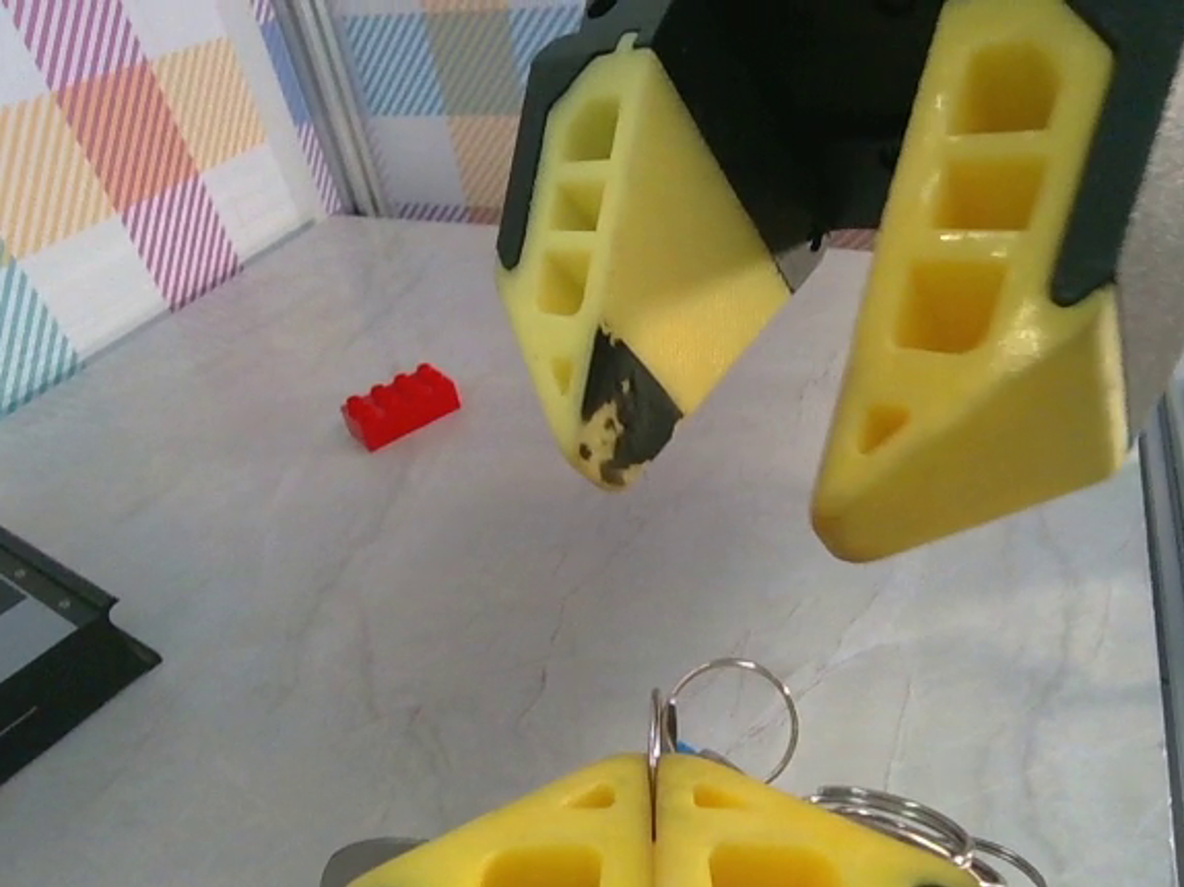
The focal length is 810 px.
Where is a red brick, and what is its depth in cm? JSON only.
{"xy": [401, 405], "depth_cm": 48.8}
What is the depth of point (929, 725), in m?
0.308
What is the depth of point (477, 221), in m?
0.842
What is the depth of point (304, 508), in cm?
44.7
